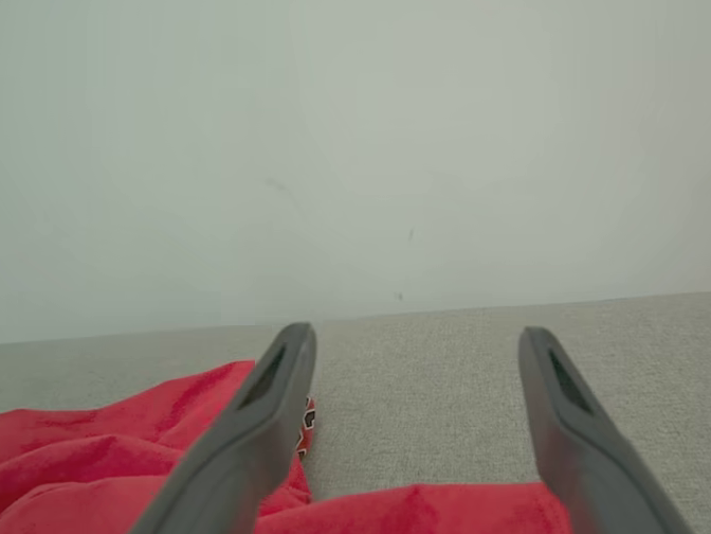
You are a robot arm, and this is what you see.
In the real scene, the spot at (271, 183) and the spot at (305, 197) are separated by 4.6 centimeters, point to point.
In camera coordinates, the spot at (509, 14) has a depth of 54.3 centimeters.
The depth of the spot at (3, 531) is 21.2 centimeters.
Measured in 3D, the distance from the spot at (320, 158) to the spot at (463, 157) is 17.8 centimeters.
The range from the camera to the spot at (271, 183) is 68.3 centimeters.
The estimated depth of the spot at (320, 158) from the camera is 65.4 centimeters.
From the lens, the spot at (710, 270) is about 60.3 centimeters away.
